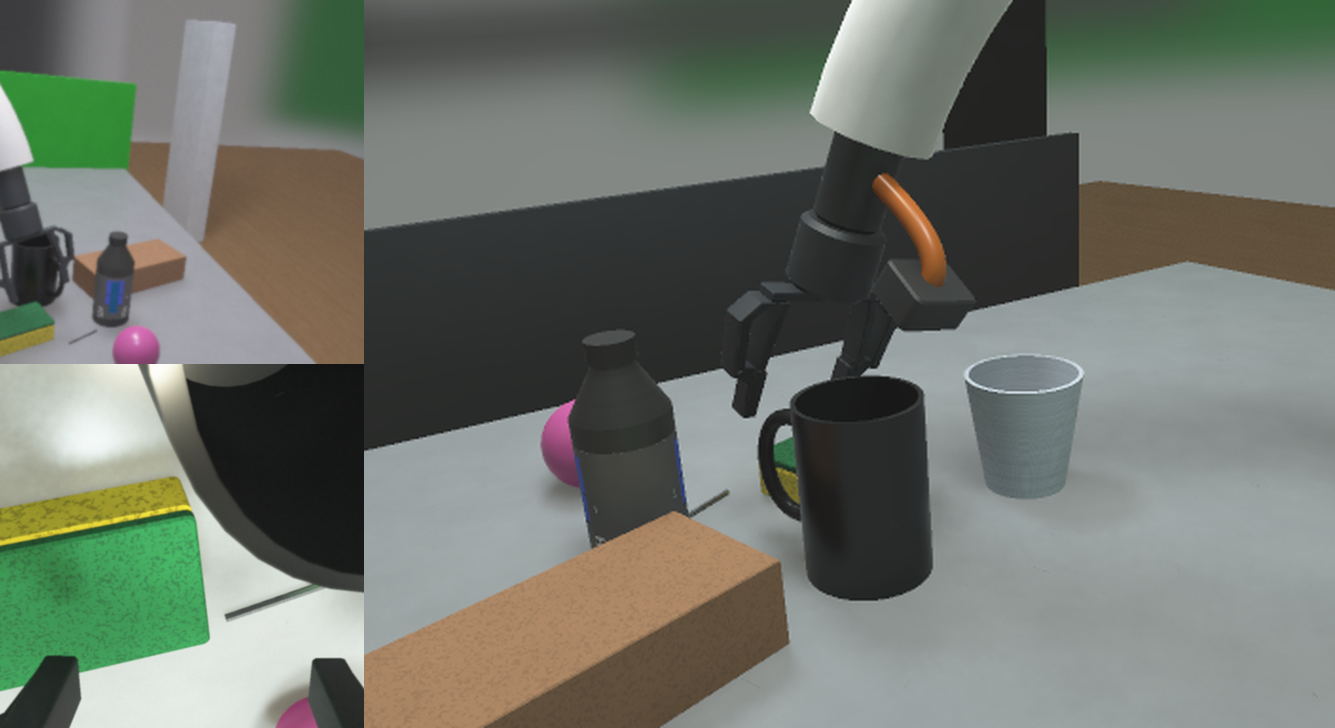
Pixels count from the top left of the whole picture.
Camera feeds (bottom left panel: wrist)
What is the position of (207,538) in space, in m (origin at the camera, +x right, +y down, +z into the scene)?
(0.011, -0.003, 0.185)

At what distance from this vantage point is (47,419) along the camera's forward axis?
145mm

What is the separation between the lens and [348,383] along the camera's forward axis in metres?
0.114

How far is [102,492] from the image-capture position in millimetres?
158

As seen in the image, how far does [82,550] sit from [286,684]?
0.576 feet

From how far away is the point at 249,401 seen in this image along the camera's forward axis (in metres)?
0.130

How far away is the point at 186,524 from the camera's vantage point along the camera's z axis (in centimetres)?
14.0

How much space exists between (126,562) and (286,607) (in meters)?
0.108

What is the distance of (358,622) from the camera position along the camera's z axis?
0.238 metres

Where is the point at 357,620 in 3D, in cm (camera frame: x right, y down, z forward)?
(9.9, 4.2, 23.6)

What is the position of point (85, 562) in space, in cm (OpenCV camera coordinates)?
(-3.2, 0.5, 14.1)

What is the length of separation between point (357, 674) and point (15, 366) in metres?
0.254

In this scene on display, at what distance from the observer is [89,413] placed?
0.146 meters

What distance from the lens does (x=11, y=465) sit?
15.1 centimetres

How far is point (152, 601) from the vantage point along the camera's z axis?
156mm

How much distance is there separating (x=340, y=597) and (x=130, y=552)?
132mm
